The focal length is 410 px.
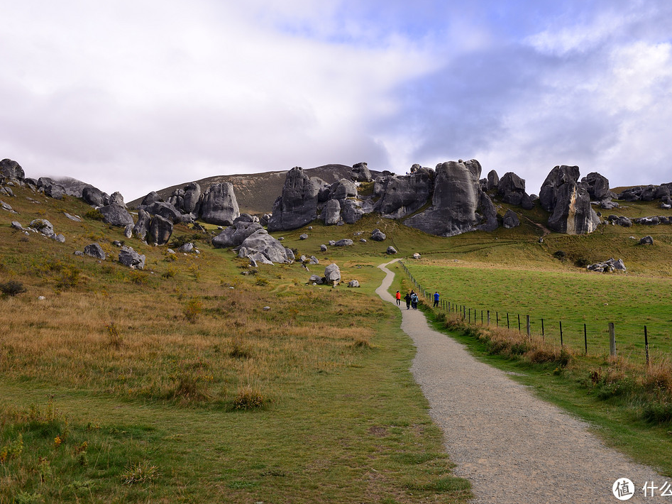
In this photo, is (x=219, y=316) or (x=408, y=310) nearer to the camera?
(x=219, y=316)

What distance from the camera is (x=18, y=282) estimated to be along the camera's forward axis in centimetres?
3299

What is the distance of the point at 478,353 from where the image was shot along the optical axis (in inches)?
833

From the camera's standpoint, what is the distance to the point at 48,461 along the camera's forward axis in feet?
22.0

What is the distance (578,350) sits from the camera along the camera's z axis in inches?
740

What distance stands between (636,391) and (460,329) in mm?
17423

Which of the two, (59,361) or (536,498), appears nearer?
(536,498)

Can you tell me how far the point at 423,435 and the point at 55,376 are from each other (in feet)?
39.9

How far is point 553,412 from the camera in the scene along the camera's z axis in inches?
415

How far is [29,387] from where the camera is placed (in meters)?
12.7

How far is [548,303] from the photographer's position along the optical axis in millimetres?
41920

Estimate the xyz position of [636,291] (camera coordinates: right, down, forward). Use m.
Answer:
(37.98, 5.02, 49.91)

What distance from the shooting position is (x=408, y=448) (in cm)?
822

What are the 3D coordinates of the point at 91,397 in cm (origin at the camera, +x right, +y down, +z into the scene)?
(-708, 424, 1199)

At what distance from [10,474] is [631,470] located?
985 centimetres

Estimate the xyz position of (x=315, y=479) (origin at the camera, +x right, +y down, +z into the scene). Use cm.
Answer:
(-34, 378, 674)

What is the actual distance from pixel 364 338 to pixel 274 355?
24.1 feet

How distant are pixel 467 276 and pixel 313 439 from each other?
222ft

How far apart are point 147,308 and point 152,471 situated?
1098 inches

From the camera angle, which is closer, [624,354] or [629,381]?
[629,381]

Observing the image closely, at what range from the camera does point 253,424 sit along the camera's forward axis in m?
9.97

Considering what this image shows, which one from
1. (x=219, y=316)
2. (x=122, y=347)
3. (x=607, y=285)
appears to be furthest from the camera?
(x=607, y=285)

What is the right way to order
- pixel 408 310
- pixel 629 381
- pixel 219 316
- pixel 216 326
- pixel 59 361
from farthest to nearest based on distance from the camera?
pixel 408 310 > pixel 219 316 > pixel 216 326 > pixel 59 361 > pixel 629 381
